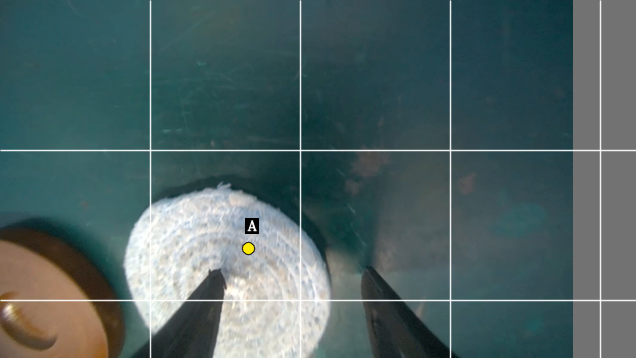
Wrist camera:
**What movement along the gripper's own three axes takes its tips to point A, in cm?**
Left: 1.8 centimeters, up: 1.1 centimeters and forward: 0.8 centimeters

